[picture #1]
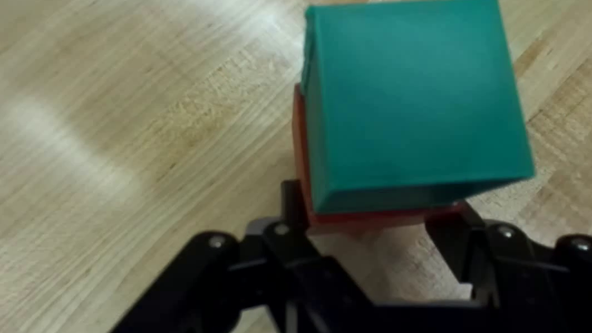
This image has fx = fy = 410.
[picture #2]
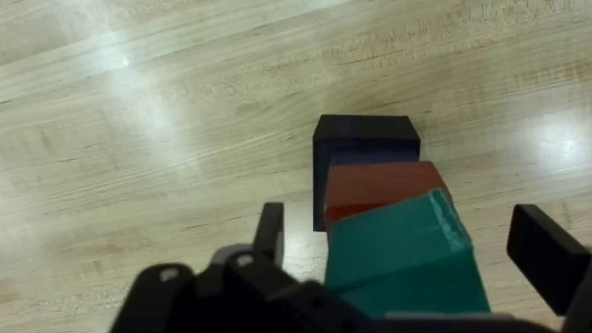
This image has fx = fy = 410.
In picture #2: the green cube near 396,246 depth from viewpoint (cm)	12.6
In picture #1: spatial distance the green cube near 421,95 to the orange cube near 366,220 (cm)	4.8
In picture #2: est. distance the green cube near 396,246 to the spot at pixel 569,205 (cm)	26.3
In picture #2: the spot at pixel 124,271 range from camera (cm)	40.4
